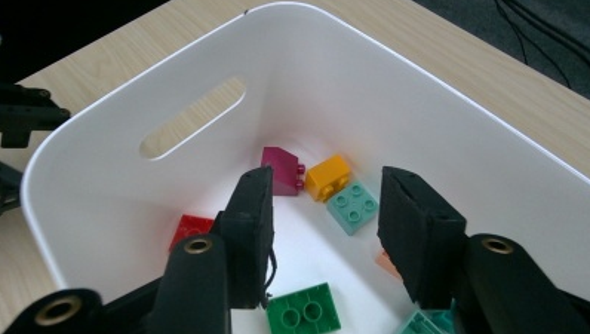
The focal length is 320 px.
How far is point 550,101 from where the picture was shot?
0.34 m

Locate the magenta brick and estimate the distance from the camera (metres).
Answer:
(280, 169), 0.265 metres

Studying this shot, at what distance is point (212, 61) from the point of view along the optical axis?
7.64 inches

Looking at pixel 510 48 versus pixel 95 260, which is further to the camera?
pixel 510 48

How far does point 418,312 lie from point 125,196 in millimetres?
213

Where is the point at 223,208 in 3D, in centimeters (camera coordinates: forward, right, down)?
(28.5, -6.3, 3.7)

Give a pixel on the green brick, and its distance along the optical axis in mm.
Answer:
(303, 312), 224 mm

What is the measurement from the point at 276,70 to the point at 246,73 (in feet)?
0.08

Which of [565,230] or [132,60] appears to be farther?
[132,60]

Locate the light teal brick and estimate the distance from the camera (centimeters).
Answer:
(352, 205), 26.6 centimeters

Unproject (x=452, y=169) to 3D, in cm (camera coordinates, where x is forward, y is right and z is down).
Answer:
(19.0, 9.4, 0.2)

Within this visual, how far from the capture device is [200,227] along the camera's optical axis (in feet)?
0.84

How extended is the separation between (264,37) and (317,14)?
38 millimetres

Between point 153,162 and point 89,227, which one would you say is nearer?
point 89,227

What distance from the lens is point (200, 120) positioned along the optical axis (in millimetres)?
340

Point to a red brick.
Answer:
(189, 229)

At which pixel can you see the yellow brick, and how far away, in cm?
(326, 175), 26.9 cm

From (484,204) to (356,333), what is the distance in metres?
0.13

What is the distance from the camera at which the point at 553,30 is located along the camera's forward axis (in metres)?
1.29

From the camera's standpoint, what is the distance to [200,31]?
0.41m

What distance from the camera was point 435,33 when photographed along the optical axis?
389 millimetres

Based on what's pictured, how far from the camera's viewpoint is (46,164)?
152 millimetres
